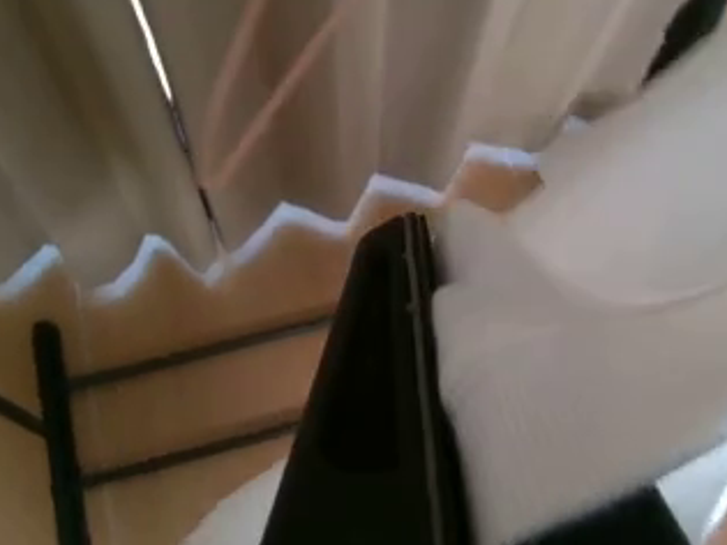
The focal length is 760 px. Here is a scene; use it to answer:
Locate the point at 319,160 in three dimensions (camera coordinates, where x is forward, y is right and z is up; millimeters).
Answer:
(1170, -67, 173)

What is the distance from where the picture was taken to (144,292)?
1.338m

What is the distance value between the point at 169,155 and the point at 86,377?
48.6cm

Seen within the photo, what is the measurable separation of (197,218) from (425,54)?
1.354 ft

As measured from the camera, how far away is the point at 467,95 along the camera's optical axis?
1.115 metres

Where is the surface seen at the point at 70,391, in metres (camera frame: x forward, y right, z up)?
(1.266, -0.487, -0.197)

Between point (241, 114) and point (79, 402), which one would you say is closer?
point (241, 114)

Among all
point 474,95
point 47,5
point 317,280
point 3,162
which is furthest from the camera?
point 317,280

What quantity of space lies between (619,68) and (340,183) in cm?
48.2

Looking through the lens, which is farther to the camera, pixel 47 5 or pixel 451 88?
pixel 451 88

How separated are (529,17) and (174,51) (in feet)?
1.712

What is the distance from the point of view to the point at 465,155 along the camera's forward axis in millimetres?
1334

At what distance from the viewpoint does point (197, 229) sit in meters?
1.176

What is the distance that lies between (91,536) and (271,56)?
0.782m

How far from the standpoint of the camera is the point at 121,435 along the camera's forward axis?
1.243 metres

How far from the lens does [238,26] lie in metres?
0.882

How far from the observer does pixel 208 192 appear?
1.110 m

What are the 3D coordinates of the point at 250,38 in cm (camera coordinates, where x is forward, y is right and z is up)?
(92.1, -13.7, 28.5)

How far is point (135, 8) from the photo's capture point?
760 millimetres

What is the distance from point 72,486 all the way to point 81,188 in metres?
0.474

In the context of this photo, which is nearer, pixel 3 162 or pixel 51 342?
pixel 3 162

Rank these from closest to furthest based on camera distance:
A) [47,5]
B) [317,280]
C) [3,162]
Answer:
[47,5] < [3,162] < [317,280]

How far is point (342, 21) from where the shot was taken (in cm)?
89.6
